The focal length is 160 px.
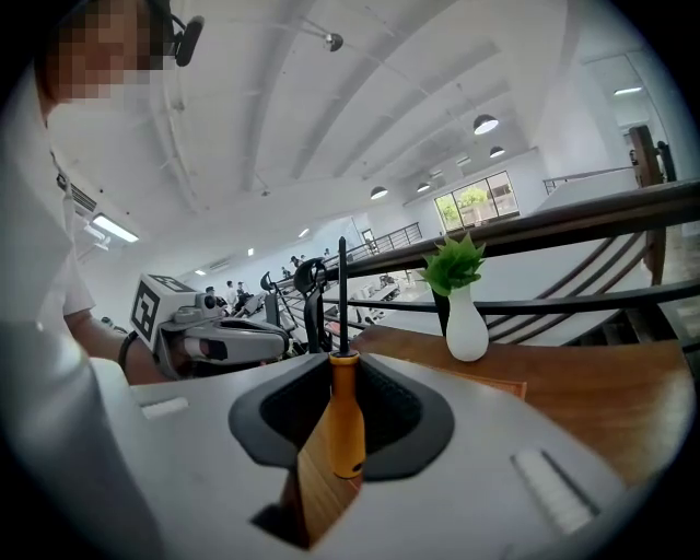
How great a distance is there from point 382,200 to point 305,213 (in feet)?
9.623

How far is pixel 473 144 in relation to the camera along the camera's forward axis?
12.476 feet

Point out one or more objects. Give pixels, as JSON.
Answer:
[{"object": "screwdriver", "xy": [346, 421]}]

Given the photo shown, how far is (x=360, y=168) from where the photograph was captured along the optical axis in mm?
5053

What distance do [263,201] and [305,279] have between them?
4754 millimetres

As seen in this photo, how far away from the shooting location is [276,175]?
4.013 metres

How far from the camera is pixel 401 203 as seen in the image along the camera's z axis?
20.286 ft

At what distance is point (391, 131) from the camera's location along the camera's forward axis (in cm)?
346.7

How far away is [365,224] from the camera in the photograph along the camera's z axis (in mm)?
5970

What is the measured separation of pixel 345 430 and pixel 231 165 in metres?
4.456

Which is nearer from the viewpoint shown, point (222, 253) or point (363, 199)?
point (222, 253)

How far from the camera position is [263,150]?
284.8 centimetres

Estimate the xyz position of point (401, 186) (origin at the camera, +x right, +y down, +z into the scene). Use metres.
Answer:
(2.294, -3.666, 6.061)

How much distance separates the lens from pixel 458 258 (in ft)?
0.932

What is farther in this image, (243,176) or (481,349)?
(243,176)

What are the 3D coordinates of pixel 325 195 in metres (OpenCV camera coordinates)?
(-0.658, -2.708, 5.164)

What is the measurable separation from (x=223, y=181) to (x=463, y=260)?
475.0 cm

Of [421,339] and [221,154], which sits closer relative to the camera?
[421,339]
